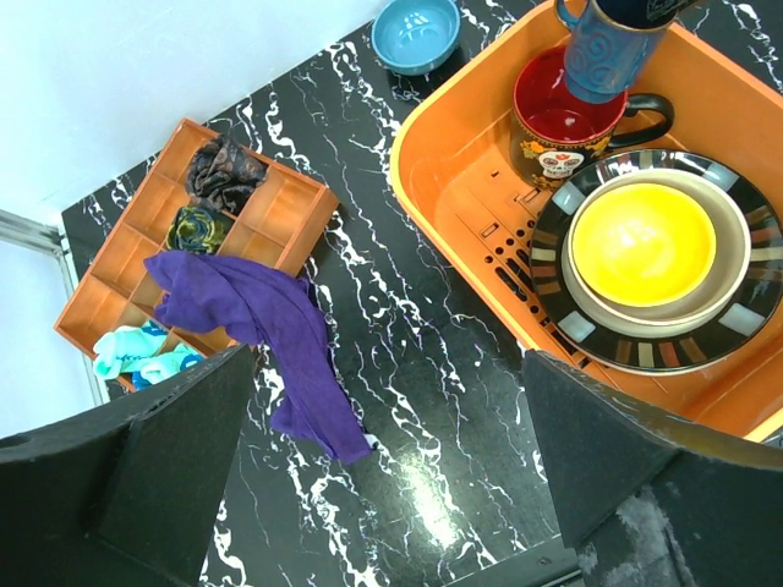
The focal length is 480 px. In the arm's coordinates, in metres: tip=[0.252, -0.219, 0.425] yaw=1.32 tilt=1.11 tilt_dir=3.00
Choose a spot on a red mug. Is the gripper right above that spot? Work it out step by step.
Red mug: pixel (545, 141)
Spot straight below the gripper: (471, 397)
Gap right in the image: about 0.085 m
Gap up in the image: about 0.233 m
Image right, in the arm's axes = (cos(yaw), sin(yaw)) = (cos(1.32), sin(1.32)) = (0.248, 0.969)
Image up, in the arm's axes = (-sin(yaw), cos(yaw)) = (-0.969, 0.248)
Move = gap right * image right + gap up * image up = 0.085 * (0.248, 0.969) + 0.233 * (-0.969, 0.248) = (-0.205, 0.140) m
New position = tip + move = (0.252, -0.219) + (-0.205, 0.140) = (0.047, -0.079) m
Length of the move = sqrt((-0.205)^2 + 0.140^2) = 0.248 m
Lined up (within 0.02 m)? 0.248 >= 0.02, so no
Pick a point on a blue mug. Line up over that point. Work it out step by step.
Blue mug: pixel (607, 54)
Spot straight below the gripper: (471, 397)
Gap right in the image: about 0.124 m
Gap up in the image: about 0.246 m
Image right, in the arm's axes = (cos(yaw), sin(yaw)) = (cos(1.32), sin(1.32)) = (0.248, 0.969)
Image up, in the arm's axes = (-sin(yaw), cos(yaw)) = (-0.969, 0.248)
Move = gap right * image right + gap up * image up = 0.124 * (0.248, 0.969) + 0.246 * (-0.969, 0.248) = (-0.208, 0.181) m
New position = tip + move = (0.252, -0.219) + (-0.208, 0.181) = (0.044, -0.038) m
Length of the move = sqrt((-0.208)^2 + 0.181^2) = 0.276 m
Already lined up (within 0.02 m)? 0.276 >= 0.02, so no
